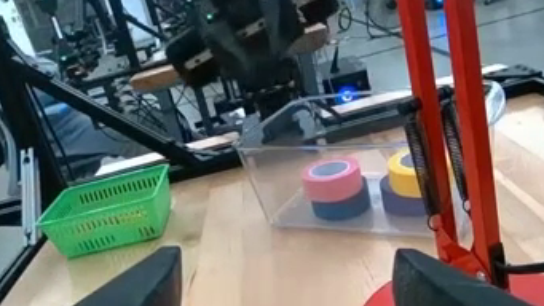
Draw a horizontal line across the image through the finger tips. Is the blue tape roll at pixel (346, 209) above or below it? above
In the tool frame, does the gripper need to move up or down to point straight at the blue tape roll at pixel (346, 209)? down
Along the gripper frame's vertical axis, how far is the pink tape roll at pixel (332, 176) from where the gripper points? down 10.6 centimetres
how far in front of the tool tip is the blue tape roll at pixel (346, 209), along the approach 35.9 centimetres
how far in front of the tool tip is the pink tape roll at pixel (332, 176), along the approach 35.4 centimetres
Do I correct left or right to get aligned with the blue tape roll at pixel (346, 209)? right
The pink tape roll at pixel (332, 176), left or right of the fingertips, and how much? right 7.1 centimetres
